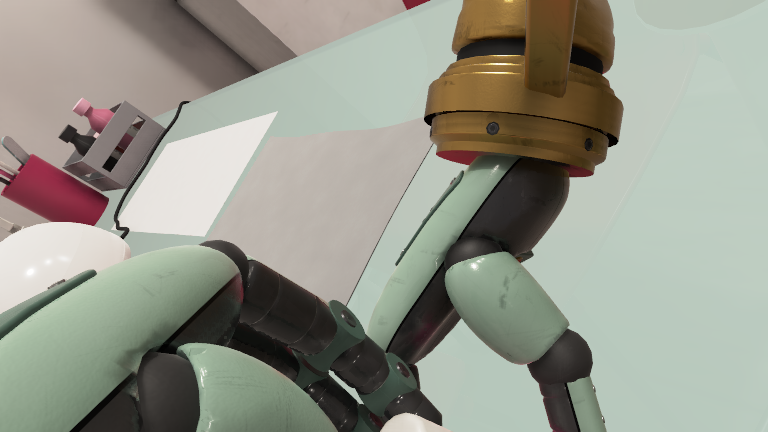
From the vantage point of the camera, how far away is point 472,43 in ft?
0.607

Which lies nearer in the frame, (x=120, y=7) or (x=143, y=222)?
(x=143, y=222)

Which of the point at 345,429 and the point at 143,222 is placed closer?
the point at 345,429

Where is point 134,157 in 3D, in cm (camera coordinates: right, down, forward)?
(-38.8, -9.1, 88.0)

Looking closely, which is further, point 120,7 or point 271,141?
point 120,7

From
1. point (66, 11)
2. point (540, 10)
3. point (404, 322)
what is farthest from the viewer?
point (66, 11)

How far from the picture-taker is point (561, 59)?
5.93 inches

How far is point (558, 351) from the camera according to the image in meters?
0.162

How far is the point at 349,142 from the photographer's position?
0.431 m

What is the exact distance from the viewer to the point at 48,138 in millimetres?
1080

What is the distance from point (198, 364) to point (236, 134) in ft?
1.939

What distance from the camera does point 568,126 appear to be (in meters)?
0.169

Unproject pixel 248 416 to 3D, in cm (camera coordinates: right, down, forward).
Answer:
(-1.8, 2.7, 7.5)

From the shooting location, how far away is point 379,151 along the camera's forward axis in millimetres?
392

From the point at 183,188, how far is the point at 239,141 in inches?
4.10

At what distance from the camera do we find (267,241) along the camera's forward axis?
1.432ft

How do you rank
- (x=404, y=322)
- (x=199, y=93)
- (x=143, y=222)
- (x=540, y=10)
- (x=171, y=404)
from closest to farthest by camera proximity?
(x=171, y=404) → (x=540, y=10) → (x=404, y=322) → (x=143, y=222) → (x=199, y=93)

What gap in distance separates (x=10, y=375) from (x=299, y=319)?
0.074 m

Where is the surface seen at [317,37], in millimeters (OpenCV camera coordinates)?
(-138, -371, 1176)

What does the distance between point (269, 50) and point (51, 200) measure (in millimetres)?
539

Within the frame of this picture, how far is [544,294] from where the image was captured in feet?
0.556

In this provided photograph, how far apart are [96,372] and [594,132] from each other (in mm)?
152

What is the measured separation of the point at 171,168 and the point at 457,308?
0.661m
